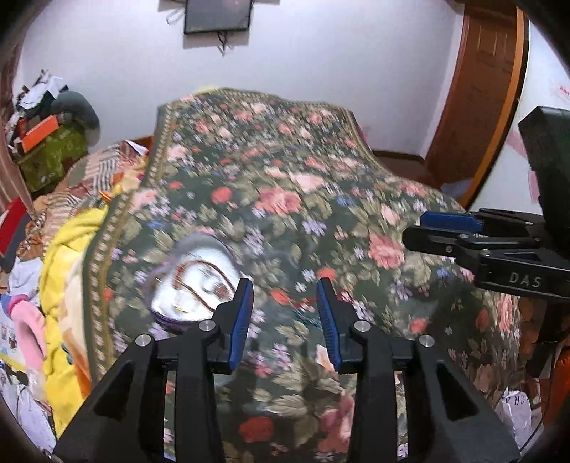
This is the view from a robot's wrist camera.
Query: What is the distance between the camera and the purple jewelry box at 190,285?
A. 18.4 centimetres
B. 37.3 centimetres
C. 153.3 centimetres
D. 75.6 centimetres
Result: A. 18.4 centimetres
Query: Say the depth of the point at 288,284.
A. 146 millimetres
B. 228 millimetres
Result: B. 228 millimetres
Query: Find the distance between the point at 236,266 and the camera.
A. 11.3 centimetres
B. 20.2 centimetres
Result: B. 20.2 centimetres
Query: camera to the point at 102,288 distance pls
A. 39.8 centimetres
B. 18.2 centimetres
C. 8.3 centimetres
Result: B. 18.2 centimetres
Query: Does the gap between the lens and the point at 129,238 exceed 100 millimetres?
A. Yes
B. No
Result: A. Yes
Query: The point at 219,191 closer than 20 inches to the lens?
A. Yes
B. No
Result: A. Yes
